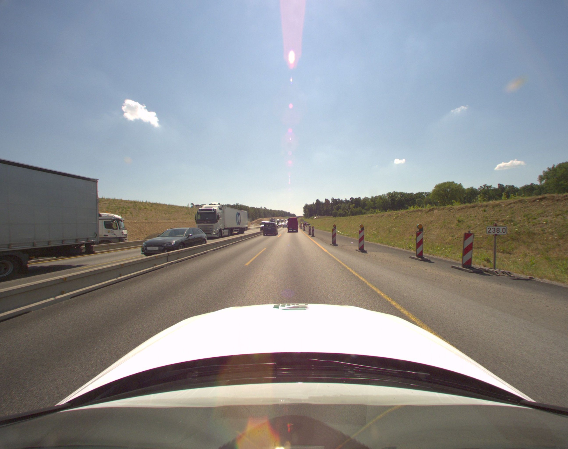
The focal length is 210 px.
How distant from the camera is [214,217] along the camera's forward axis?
83.0 feet

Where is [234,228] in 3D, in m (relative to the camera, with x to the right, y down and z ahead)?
(-8.38, 0.86, 33.27)

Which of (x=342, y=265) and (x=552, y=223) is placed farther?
(x=552, y=223)

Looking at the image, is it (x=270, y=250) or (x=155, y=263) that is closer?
(x=155, y=263)

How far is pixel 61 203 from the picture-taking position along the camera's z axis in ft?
25.6

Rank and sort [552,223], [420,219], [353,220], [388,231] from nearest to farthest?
[552,223], [420,219], [388,231], [353,220]

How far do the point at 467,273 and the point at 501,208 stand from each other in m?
11.0

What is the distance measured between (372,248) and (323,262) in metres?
6.18

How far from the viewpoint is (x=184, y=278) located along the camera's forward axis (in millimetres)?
6133

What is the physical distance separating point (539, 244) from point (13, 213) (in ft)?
64.1

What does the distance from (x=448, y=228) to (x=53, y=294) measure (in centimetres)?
2000

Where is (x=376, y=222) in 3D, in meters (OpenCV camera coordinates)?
(12.53, -0.07, 30.04)

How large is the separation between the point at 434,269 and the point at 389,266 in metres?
1.34

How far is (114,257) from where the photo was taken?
1140 centimetres

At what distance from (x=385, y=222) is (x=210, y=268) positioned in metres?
25.1

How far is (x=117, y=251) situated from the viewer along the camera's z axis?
45.1ft

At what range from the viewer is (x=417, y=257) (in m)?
8.89

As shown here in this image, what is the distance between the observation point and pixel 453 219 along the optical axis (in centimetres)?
1634

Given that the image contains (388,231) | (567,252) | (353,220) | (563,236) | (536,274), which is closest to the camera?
(536,274)

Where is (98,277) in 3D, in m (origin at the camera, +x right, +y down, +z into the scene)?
(-4.75, 1.34, 5.33)

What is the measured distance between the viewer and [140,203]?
76.4 m

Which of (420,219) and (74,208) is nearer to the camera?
(74,208)

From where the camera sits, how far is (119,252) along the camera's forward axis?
13.4m
